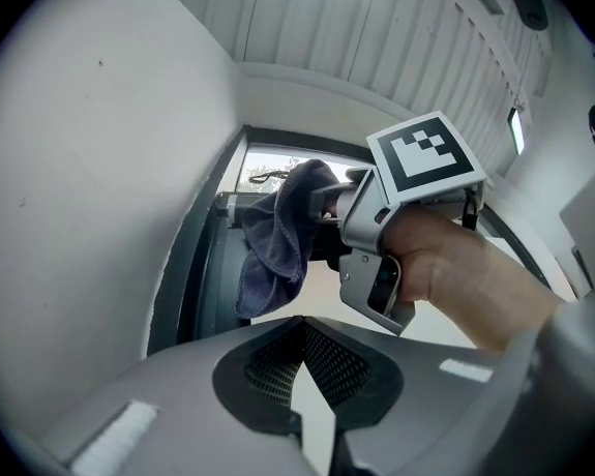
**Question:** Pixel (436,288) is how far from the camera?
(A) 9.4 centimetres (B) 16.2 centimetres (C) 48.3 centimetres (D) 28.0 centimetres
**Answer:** A

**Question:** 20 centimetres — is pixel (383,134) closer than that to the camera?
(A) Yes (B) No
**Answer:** A

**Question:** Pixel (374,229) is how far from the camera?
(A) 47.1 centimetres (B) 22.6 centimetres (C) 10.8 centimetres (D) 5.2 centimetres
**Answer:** C

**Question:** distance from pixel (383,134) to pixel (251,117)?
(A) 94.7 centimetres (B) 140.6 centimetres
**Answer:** A

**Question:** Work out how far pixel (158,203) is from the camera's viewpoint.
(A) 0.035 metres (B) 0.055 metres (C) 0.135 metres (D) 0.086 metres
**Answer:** C

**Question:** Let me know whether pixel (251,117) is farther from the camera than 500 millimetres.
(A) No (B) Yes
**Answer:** B

